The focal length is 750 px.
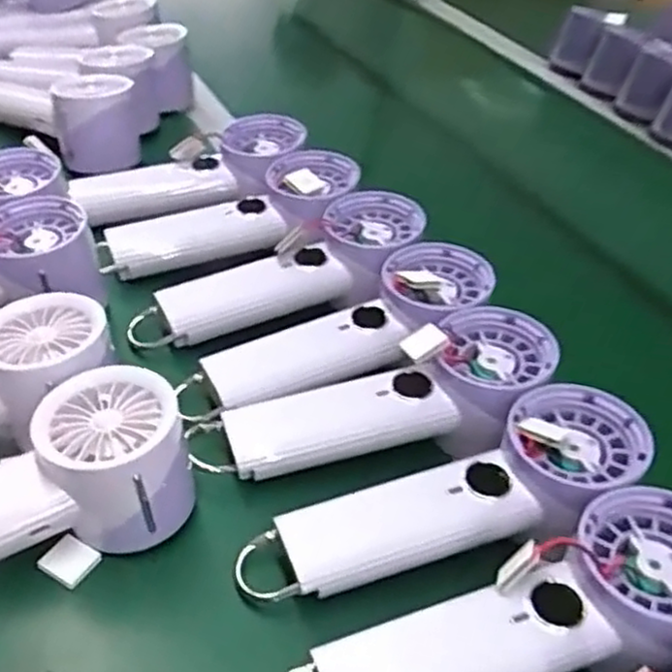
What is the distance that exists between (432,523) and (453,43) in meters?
0.90

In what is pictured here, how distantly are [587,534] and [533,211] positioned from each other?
1.240 feet

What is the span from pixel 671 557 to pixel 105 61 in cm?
56.8

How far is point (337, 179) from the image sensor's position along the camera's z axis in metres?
0.55

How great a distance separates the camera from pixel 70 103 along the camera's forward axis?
56.9 cm

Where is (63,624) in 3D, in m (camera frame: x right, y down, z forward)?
(-0.120, 0.127, 0.314)

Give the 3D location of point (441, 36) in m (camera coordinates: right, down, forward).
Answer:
(0.146, -0.418, 1.108)

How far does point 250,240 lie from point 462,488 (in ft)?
0.80

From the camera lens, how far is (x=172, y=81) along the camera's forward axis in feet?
2.25

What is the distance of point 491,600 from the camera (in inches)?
12.04

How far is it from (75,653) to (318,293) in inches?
10.17

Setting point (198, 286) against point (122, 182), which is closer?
point (198, 286)

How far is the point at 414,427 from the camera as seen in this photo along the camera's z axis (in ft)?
1.29

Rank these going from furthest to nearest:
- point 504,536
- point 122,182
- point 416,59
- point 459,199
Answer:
point 416,59 > point 459,199 > point 122,182 > point 504,536

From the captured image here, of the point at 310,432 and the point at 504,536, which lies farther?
the point at 310,432

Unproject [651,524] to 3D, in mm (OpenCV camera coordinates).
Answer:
(136, 82, 331)

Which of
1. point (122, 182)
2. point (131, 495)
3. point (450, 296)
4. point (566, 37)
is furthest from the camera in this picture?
point (566, 37)

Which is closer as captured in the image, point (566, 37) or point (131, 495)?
point (131, 495)

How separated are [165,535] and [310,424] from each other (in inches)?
3.78

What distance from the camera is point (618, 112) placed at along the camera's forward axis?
2.921ft

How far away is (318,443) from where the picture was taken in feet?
1.26

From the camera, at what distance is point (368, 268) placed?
0.48 metres

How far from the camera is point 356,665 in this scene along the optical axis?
28.8 cm
